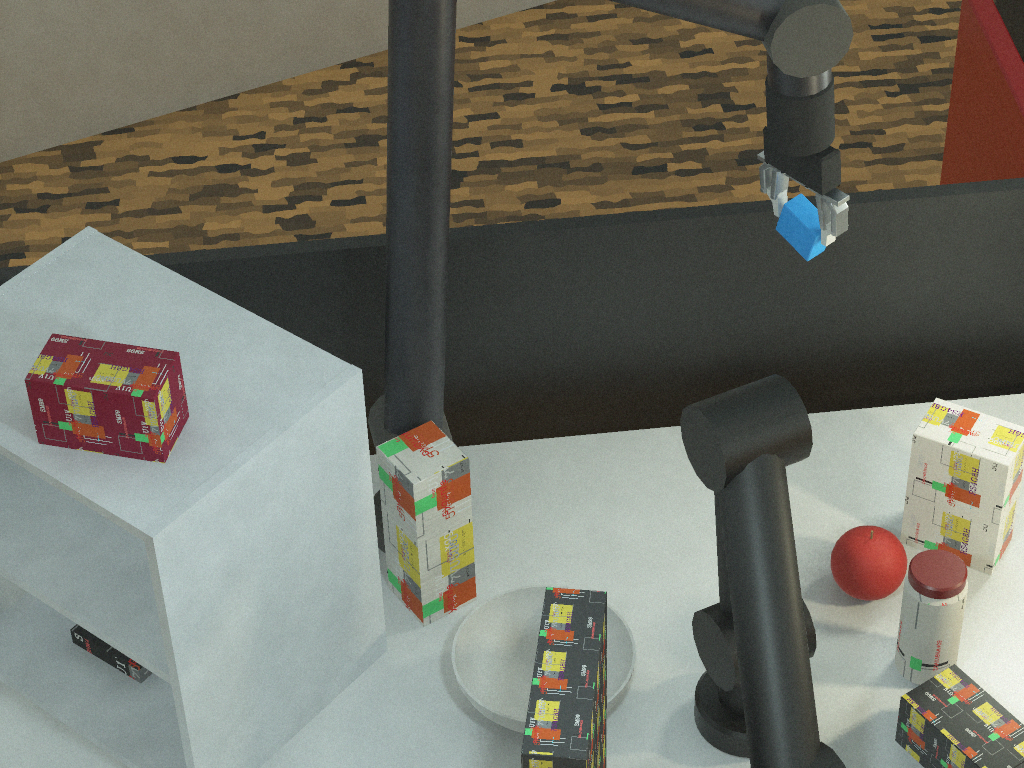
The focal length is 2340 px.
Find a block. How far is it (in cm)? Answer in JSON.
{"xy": [801, 227], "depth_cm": 233.2}
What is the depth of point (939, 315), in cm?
263.5
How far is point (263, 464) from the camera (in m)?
2.06
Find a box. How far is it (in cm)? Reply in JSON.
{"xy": [107, 397], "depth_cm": 200.1}
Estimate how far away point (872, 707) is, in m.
2.31
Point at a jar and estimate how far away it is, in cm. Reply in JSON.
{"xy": [931, 615], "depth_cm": 225.1}
